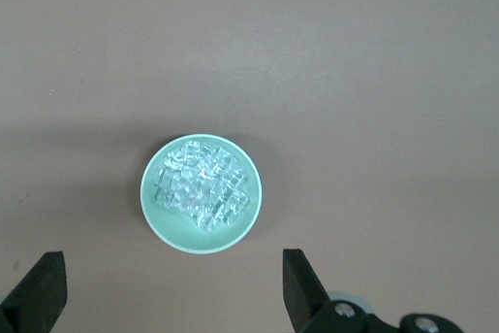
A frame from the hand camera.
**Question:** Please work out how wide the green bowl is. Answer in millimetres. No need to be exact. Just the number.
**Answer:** 135

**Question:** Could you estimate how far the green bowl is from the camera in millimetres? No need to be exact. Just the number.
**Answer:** 439

